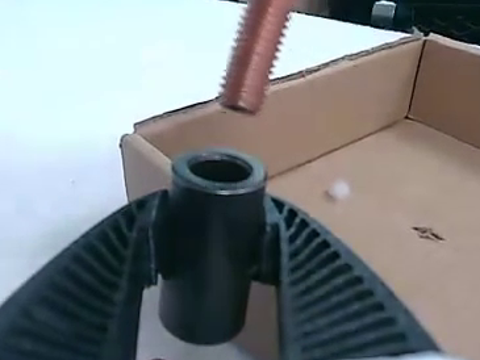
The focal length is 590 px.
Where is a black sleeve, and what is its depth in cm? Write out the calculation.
Position in the image: (207, 289)
Edge pixels: (202, 345), (215, 149)
Size in pixels = √((215 - 202)² + (345 - 149)²) = 196 px
Real size ≈ 4.0 cm
Depth = focal length × real size / size in pixels = 590 × 4.0 / 196 = 12.0 cm
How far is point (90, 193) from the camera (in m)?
0.23
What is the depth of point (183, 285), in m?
0.12
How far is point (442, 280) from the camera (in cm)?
17.5
